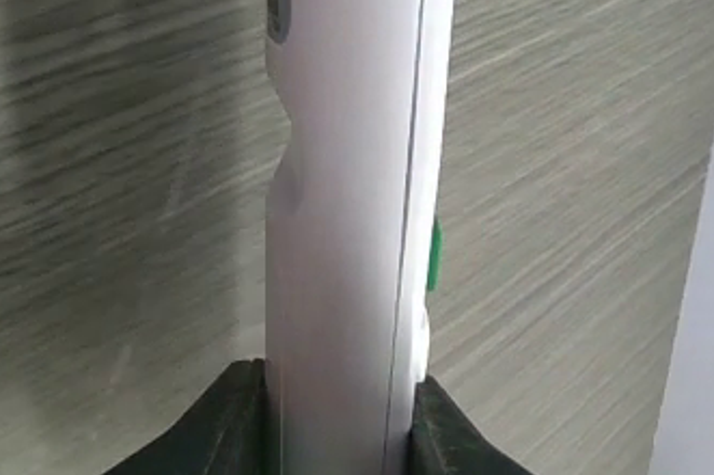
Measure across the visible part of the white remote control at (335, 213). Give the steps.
Physical size ≈ 2.1 cm
Opposite edges: (268, 208), (431, 222)
Apparent size = √((431 − 268)² + (222 − 208)²) = 164 px
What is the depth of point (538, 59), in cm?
22.5
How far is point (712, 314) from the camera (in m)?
0.398
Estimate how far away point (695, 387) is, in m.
0.425
